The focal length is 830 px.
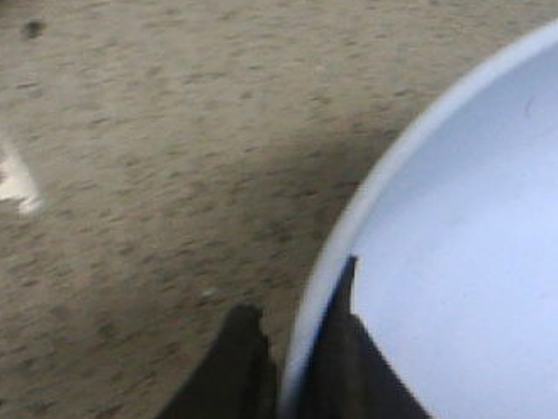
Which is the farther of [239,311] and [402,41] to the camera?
[402,41]

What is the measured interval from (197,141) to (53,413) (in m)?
0.096

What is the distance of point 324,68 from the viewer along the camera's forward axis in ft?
0.964

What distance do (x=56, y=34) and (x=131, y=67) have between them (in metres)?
0.027

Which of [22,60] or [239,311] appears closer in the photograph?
[239,311]

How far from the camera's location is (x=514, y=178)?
15.0cm

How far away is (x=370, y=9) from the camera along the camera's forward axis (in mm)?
304

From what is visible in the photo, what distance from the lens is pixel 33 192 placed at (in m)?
0.267

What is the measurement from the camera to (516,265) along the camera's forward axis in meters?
0.157

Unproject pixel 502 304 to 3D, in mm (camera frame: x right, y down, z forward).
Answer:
(42, 18, 157)

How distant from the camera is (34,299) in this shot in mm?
257

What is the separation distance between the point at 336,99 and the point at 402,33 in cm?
3.8

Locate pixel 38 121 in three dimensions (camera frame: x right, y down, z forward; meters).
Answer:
(-0.078, -0.029, 0.275)

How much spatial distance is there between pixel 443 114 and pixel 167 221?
0.160 m

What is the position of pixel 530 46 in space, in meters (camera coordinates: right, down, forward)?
(0.036, -0.024, 0.120)

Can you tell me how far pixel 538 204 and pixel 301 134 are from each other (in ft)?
0.454

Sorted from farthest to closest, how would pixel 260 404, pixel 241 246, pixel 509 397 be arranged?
pixel 241 246, pixel 509 397, pixel 260 404

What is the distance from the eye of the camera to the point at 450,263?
0.153 metres

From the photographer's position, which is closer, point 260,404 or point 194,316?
point 260,404

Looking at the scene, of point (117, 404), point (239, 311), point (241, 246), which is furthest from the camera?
point (241, 246)

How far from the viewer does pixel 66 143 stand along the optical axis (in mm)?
274

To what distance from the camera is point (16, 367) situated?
25.0 cm

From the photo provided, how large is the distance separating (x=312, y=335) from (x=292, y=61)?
0.196m
